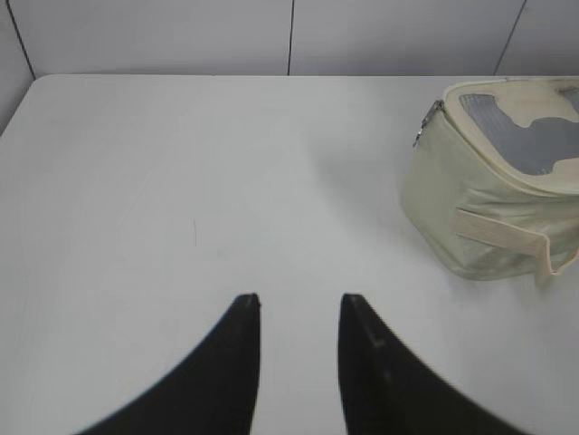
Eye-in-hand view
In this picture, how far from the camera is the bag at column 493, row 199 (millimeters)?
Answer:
about 368 millimeters
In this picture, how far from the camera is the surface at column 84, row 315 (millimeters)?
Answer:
about 379 millimeters
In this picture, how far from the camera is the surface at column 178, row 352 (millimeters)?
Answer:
about 362 millimeters
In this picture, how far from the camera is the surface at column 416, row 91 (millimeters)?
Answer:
about 684 millimeters
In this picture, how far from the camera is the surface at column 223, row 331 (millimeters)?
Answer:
about 94 millimeters
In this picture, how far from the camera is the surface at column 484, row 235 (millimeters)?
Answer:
about 392 millimeters
